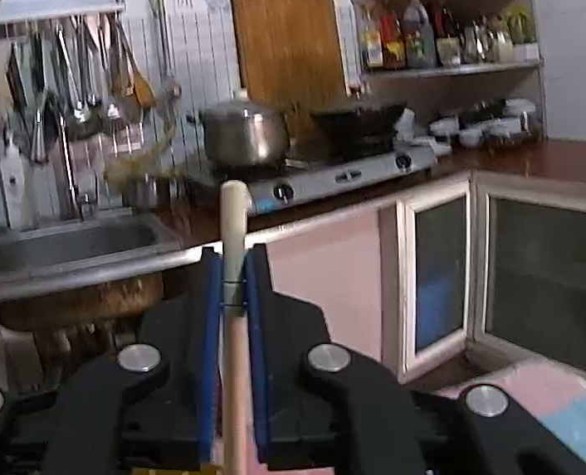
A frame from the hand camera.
[request] Less than 0.92 m from the camera: is that where the point at 245,82 is?
(a) No
(b) Yes
[reply] a
[request] Camera-to-point at 367,232 range?
(a) 1.48 m
(b) 3.19 m
[reply] a
[request] Work out how far the point at 397,312 is from the camera's viewpoint.
(a) 1.56 m
(b) 2.59 m
[reply] a
[request] Compute the depth of the point at 113,312 in camera coordinates.
(a) 0.81 m
(b) 0.56 m
(c) 1.66 m
(d) 1.16 m
[reply] d
[request] What is the distance between the camera and the point at 524,210?
(a) 0.70 m
(b) 1.44 m
[reply] b
